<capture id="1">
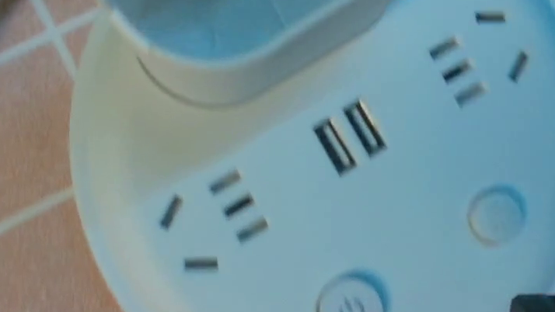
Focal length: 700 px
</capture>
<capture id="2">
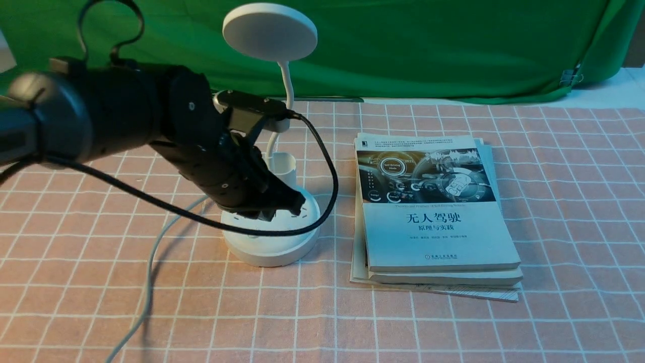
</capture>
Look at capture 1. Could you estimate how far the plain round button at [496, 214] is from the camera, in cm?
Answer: Roughly 16.9 centimeters.
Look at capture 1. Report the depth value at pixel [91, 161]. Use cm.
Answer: Roughly 15.6 centimeters.
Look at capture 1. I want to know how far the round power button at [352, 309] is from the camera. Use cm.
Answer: Roughly 16.2 centimeters.
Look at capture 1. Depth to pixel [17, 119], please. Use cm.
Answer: Roughly 18.4 centimeters.
